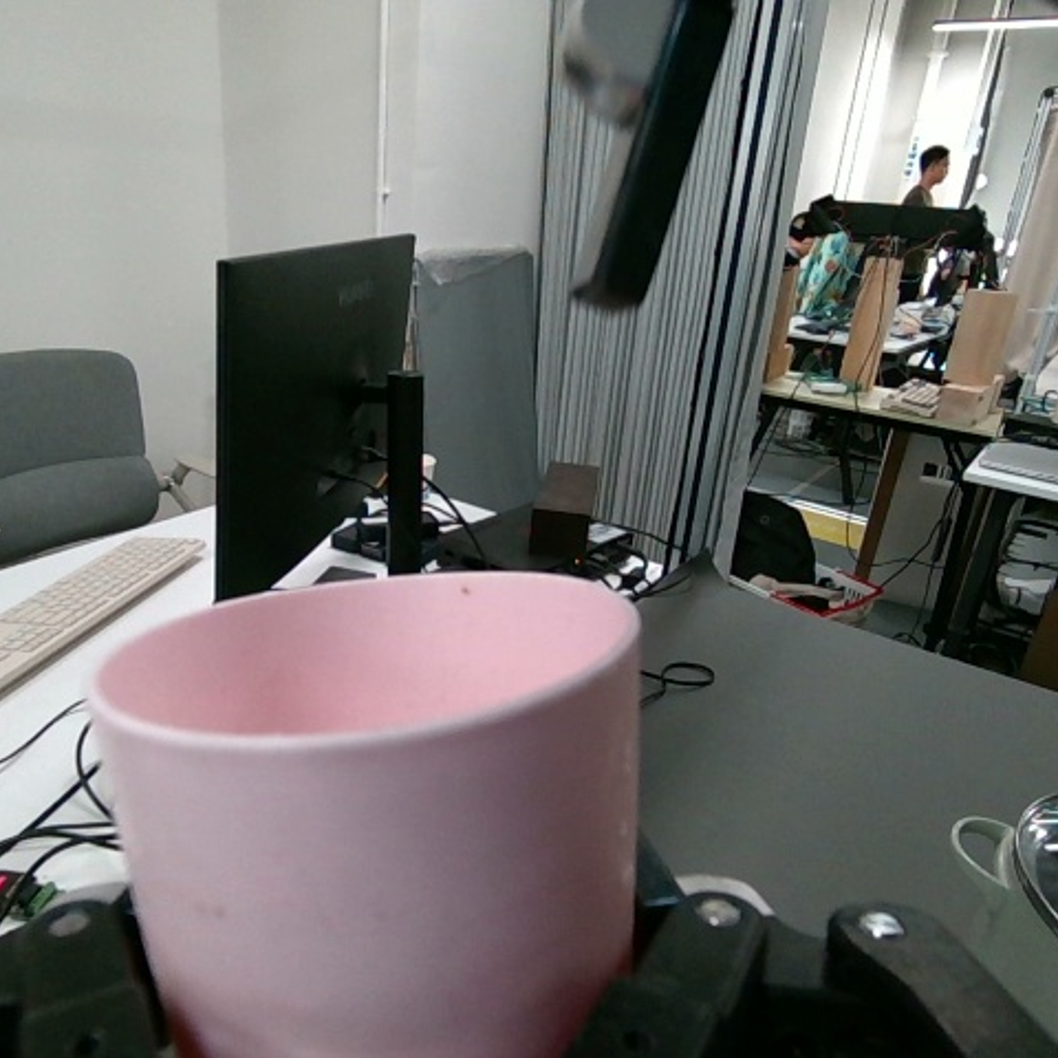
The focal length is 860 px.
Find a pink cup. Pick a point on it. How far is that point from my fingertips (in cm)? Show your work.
Where the fingertips would meet: pixel (420, 861), depth ~ 16.4 cm
Pink cup: pixel (375, 776), depth ~ 8.2 cm
Forward = object depth - fingertip depth = 8.2 - 16.4 = -8.2 cm
Right of the fingertips ~ 0.1 cm
Down from the fingertips ~ -3.9 cm
Distance = sqrt(forward**2 + right**2 + down**2) = sqrt((-8.2)**2 + 0.1**2 + (-3.9)**2) = 9.1 cm
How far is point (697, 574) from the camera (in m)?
1.28
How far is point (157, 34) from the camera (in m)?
2.23
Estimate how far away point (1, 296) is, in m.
2.10
